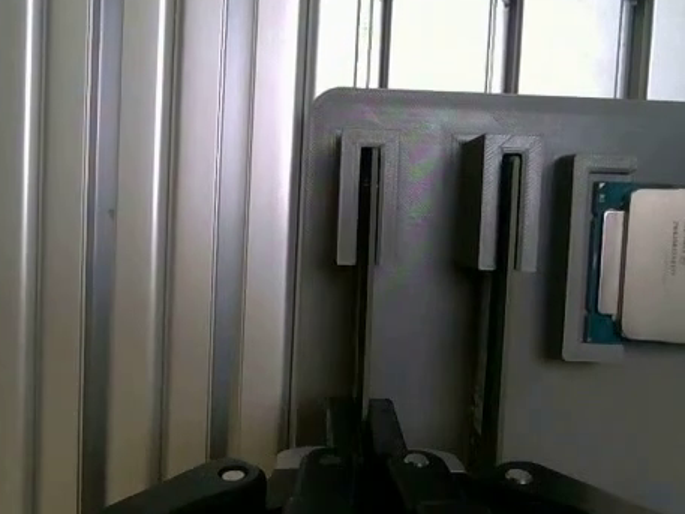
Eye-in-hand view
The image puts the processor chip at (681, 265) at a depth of 6 inches.
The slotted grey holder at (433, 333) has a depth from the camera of 7 inches.
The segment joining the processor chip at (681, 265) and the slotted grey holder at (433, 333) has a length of 3 inches.
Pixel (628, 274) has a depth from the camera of 6 inches.
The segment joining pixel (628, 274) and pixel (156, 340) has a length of 5 inches.
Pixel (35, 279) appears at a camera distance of 7 inches.
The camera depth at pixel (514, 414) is 7 inches.
